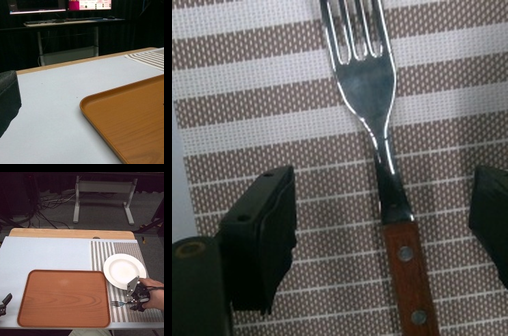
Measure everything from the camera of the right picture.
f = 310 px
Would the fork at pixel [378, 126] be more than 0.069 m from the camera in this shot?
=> Yes.
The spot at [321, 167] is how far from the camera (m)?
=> 0.125 m.
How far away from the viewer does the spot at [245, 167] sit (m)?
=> 0.126 m.
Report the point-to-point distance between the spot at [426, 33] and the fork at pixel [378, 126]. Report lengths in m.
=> 0.041 m.
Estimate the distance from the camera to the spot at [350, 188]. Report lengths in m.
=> 0.126 m.
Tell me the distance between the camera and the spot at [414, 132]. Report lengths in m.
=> 0.122 m.
